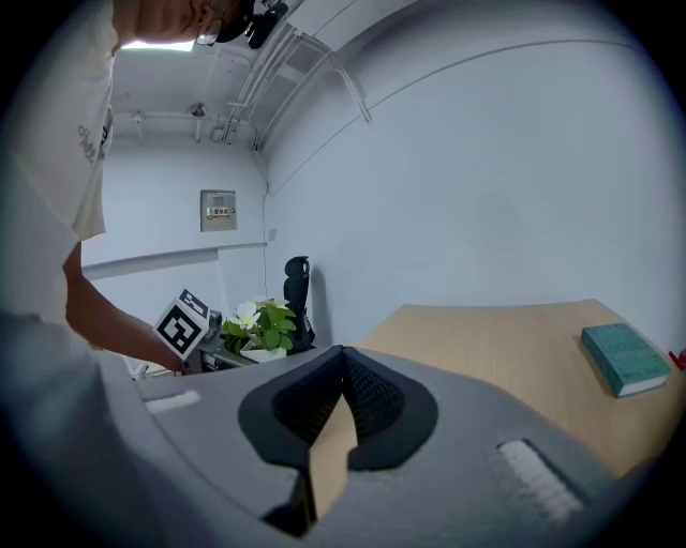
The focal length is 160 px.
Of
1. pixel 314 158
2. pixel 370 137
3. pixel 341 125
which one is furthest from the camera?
pixel 314 158

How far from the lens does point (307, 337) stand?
132.5cm

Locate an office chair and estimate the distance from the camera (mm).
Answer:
[297, 284], 1244 mm

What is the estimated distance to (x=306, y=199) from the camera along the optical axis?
4.787 ft

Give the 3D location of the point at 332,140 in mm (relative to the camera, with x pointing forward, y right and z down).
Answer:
(1125, -86, -1067)

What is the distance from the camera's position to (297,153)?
1.45m

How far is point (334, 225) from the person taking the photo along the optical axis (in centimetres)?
125.5

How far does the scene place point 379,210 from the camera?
967 millimetres

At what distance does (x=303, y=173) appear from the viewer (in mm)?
1433

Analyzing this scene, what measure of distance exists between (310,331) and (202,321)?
4.286 feet

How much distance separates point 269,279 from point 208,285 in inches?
30.32

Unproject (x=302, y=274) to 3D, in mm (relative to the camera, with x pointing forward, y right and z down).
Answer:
(1328, -338, 36)

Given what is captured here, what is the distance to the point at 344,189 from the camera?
113.3cm

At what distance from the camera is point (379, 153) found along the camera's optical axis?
2.908 ft

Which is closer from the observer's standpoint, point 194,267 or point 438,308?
point 438,308

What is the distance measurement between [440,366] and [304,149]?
1876 mm

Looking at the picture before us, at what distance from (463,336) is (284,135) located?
8.060ft

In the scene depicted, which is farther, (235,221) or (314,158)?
(235,221)
